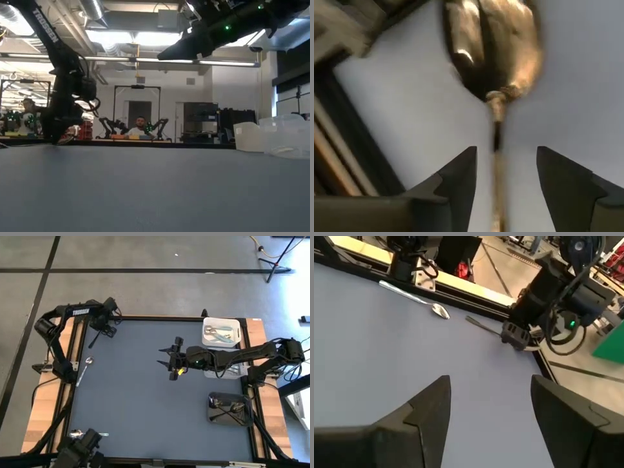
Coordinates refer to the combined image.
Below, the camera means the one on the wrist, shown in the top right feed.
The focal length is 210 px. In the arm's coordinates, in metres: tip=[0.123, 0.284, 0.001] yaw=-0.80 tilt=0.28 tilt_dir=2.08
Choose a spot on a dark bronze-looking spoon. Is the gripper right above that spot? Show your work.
Dark bronze-looking spoon: pixel (495, 58)
Going straight down, the gripper lands at: (508, 150)
Offset right in the image: about -0.005 m
Offset up in the image: about 0.048 m
Image right, in the arm's axes = (cos(yaw), sin(yaw)) = (cos(-0.80), sin(-0.80)) = (0.697, -0.717)
Image up, in the arm's axes = (-sin(yaw), cos(yaw)) = (0.717, 0.697)
Move = offset right * image right + offset up * image up = -0.005 * (0.697, -0.717) + 0.048 * (0.717, 0.697) = (0.031, 0.037) m
Target = tip + move = (0.123, 0.284) + (0.031, 0.037) = (0.154, 0.321) m
Distance to move = sqrt(0.031^2 + 0.037^2) = 0.048 m
Lined up (within 0.02 m)? 0.048 >= 0.02, so no
